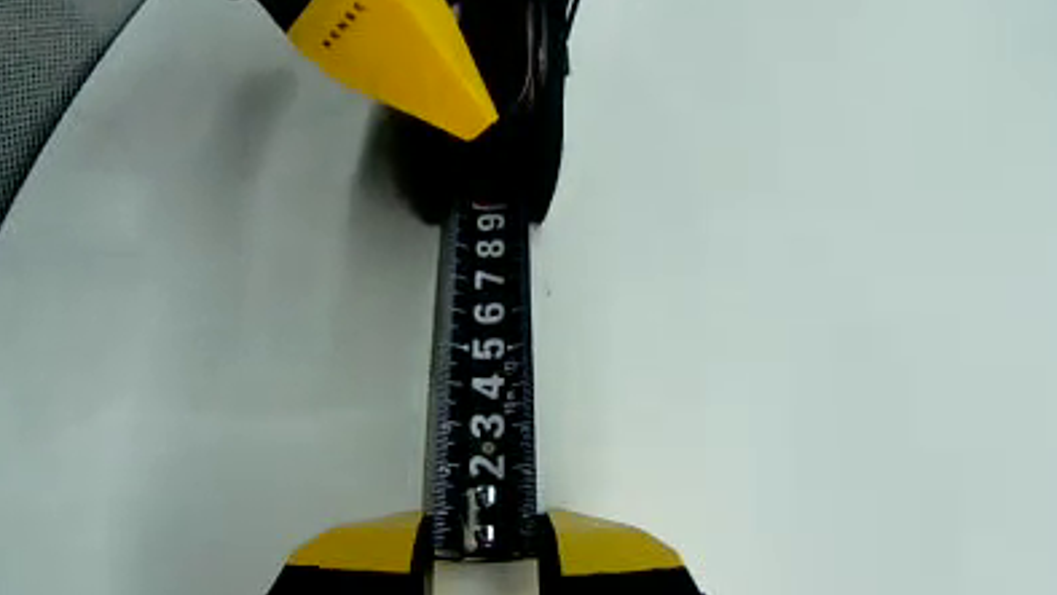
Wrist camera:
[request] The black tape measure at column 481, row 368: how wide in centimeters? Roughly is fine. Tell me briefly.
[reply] 2 centimetres, roughly.
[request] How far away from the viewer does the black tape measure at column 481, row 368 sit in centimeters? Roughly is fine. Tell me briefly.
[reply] The depth is 13 centimetres.
